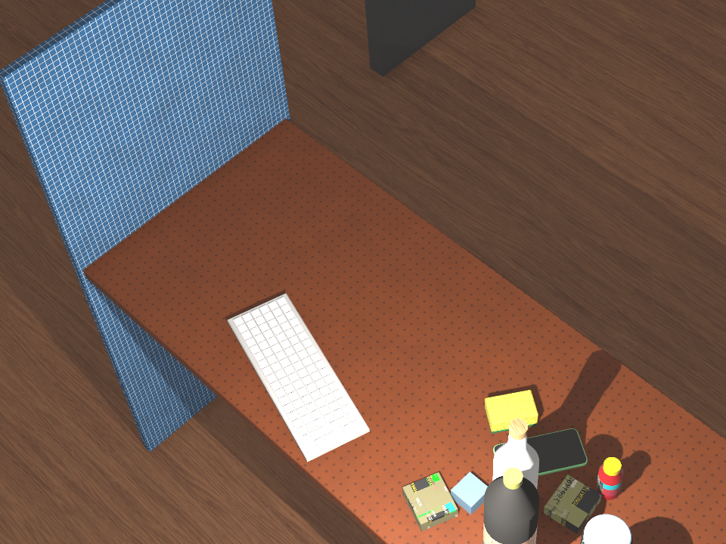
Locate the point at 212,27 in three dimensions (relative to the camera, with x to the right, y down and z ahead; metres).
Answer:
(-0.295, -0.480, 2.621)

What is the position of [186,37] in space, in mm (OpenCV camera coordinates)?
(-341, -454, 2581)

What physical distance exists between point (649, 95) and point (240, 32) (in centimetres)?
169.3

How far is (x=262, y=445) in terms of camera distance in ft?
11.001

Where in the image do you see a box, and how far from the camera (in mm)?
[429,502], 2359 mm

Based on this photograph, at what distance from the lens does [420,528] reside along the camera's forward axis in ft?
7.710

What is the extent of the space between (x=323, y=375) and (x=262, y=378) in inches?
4.58

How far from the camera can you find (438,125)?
12.996ft

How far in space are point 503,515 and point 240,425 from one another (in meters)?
1.396

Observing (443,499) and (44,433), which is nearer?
(443,499)

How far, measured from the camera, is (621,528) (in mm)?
2172

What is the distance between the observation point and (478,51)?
13.565 feet

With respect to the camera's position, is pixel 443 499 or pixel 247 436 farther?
pixel 247 436

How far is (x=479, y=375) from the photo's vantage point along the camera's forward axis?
2543 mm

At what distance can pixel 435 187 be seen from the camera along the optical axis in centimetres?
382.0

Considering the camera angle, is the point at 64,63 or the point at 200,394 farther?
the point at 200,394

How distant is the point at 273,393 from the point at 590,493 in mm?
619

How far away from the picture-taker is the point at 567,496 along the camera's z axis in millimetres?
2350
